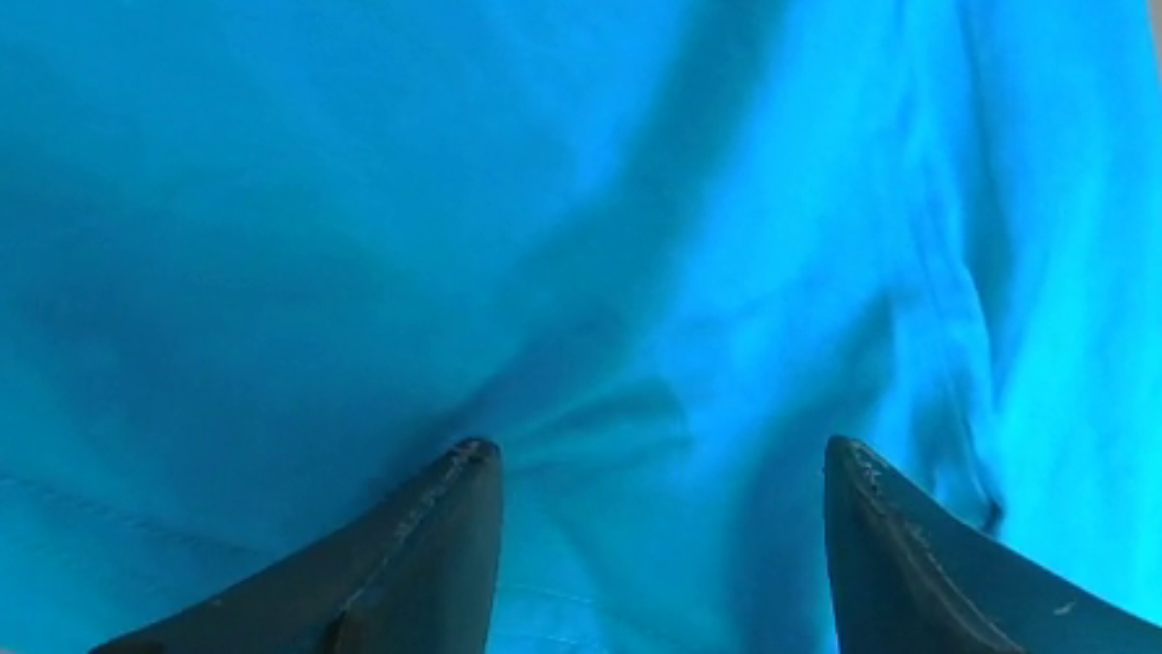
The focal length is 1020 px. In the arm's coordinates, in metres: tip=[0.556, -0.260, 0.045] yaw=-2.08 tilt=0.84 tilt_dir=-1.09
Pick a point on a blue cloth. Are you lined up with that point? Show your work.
Blue cloth: at (641, 97)
Spot straight below the gripper: (638, 454)
Offset right in the picture ~ -0.001 m
Offset up in the picture ~ 0.052 m
Picture right, in the arm's axes = (cos(yaw), sin(yaw)) = (cos(-2.08), sin(-2.08)) = (-0.487, -0.873)
Picture up, in the arm's axes = (-sin(yaw), cos(yaw)) = (0.873, -0.487)
Move = offset right * picture right + offset up * picture up = -0.001 * (-0.487, -0.873) + 0.052 * (0.873, -0.487) = (0.046, -0.024) m
New position = tip + move = (0.556, -0.260) + (0.046, -0.024) = (0.602, -0.284) m
Length of the move = sqrt(0.046**2 + (-0.024)**2) = 0.052 m
Lined up (within 0.02 m)? 0.052 >= 0.02, so no
